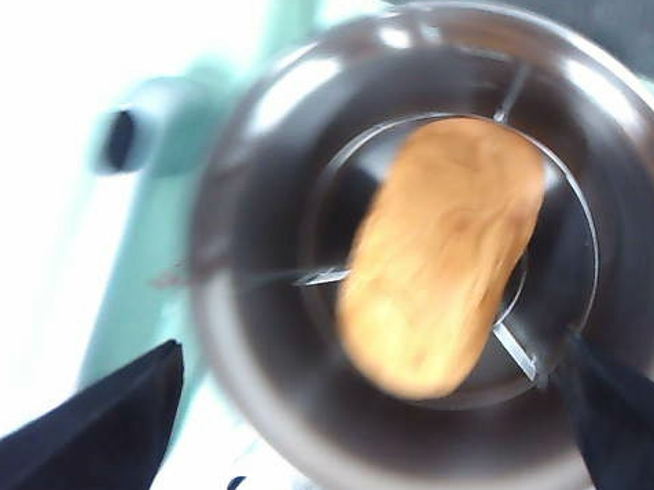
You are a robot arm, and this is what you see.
### Which would the camera see as farther away: the surface at (253, 379) or the steamer @ (638, 131)? Answer in a sentence.
It's the surface at (253, 379).

### How far does the camera sit from the orange-brown potato @ (444, 251)? Tell me briefly.
Approximately 19.0 cm.

### Would you say the surface at (412, 317) or the surface at (252, 0) is farther from the camera? Answer in a sentence.
The surface at (252, 0) sits farther back.

